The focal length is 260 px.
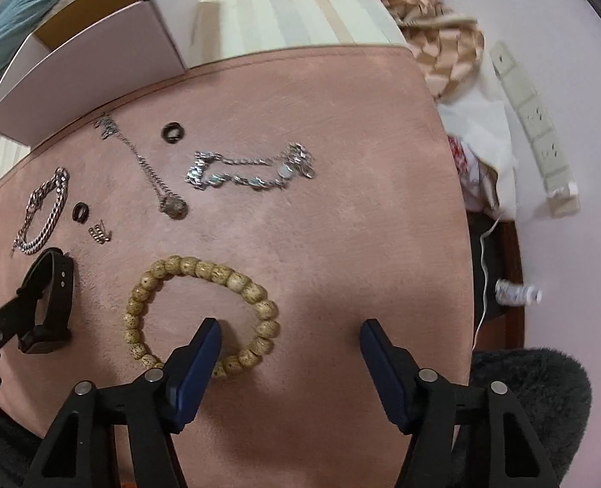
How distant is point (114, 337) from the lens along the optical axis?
117 mm

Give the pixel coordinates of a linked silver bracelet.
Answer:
(250, 167)

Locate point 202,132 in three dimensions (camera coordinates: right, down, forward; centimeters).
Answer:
(-5.6, -6.6, 13.4)

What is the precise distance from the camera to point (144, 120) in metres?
0.134

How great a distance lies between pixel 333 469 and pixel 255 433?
5.5cm

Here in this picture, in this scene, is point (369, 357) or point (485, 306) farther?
point (485, 306)

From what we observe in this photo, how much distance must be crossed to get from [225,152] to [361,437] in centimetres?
17.8

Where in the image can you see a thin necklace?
[144, 167]

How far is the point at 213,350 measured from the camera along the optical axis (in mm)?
100

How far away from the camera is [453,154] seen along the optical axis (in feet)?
1.407

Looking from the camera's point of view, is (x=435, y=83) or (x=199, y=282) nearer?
(x=199, y=282)

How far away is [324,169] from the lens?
13.3cm

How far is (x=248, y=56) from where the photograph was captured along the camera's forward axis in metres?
0.143

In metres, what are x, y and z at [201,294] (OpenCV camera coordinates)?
(-0.050, 0.025, 0.123)

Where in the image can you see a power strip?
(538,129)

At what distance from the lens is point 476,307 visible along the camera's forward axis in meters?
0.533

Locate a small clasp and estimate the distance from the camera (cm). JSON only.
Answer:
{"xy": [100, 233], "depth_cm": 12.4}

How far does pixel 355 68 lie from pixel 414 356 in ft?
0.596

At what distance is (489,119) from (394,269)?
0.586m

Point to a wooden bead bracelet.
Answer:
[191, 269]

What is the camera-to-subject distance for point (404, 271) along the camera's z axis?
12.9 centimetres

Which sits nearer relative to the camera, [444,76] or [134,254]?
[134,254]
